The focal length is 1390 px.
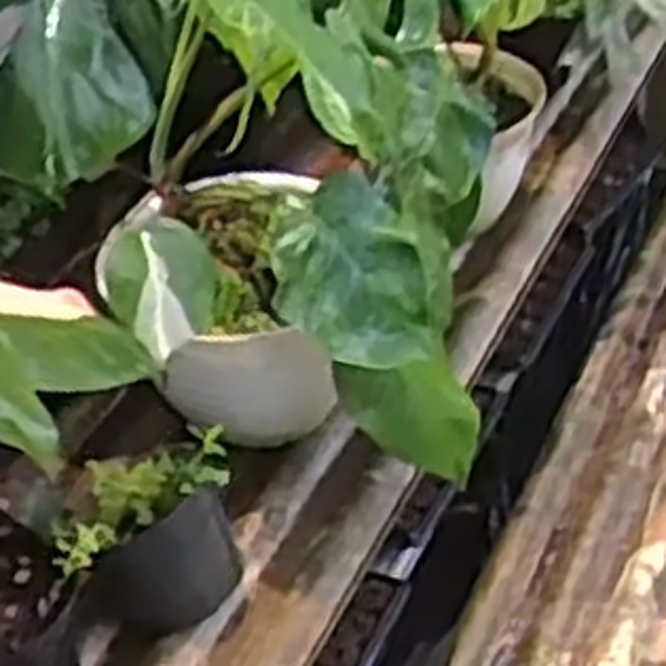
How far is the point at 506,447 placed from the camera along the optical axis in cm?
180.5

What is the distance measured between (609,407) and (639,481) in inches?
5.24

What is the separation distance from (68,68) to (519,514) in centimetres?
76.0

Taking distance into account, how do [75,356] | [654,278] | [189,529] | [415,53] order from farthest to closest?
[654,278], [415,53], [189,529], [75,356]

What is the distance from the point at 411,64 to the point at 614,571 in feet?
2.127

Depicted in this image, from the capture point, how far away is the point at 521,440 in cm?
182.3

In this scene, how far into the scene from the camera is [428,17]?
1223 millimetres

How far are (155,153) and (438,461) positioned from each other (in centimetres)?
34.9

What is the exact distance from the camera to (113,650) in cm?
109.4

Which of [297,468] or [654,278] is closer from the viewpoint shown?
[297,468]

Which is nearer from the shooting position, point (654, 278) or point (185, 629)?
point (185, 629)

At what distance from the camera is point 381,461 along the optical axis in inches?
47.51

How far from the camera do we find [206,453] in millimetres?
1055

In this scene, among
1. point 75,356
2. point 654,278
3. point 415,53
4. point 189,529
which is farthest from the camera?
point 654,278

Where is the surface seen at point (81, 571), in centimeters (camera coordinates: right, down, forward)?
(-18.2, 17.4, 102.5)

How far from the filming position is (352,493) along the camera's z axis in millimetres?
1198

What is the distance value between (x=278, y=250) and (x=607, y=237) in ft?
3.685

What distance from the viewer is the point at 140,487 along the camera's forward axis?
1.099 meters

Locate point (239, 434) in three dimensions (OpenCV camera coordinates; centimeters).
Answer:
(-8.2, 9.0, 123.7)

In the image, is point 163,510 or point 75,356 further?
point 163,510

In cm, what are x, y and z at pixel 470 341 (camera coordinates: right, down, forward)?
(13.9, 0.9, 139.6)

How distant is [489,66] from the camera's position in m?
1.477

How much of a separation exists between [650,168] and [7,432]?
4.875ft
